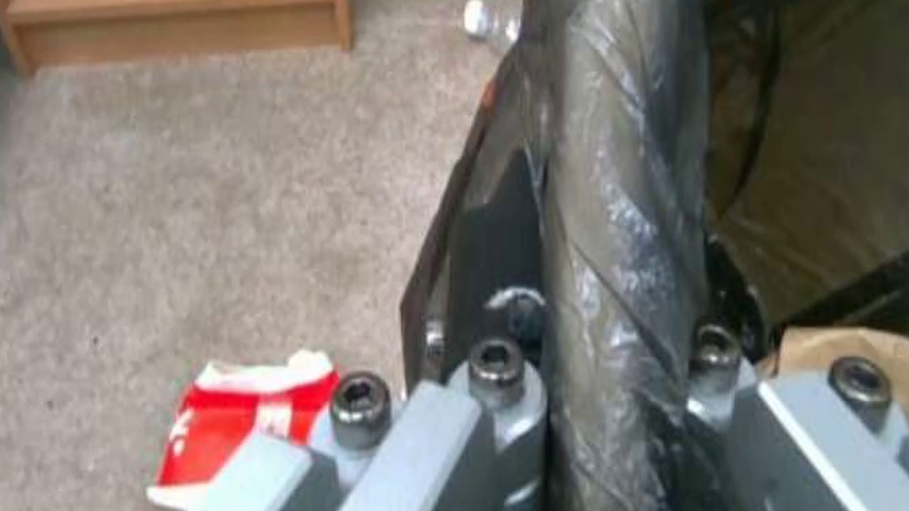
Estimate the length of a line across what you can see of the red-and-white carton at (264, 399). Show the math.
Actual span ~ 13.3 cm
Edges: (165, 451), (331, 364)
Span in pixels = sqrt((331 - 165)**2 + (451 - 364)**2) = 187 px
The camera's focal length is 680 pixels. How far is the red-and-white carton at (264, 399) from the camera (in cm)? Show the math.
Distance = focal length * actual span / span in pixels = 680 * 13.3 / 187 = 48.4 cm
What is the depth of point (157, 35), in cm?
77.1
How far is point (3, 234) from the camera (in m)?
0.637
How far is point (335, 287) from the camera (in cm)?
60.8
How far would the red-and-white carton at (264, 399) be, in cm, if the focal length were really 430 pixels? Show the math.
Distance = focal length * actual span / span in pixels = 430 * 13.3 / 187 = 30.6 cm
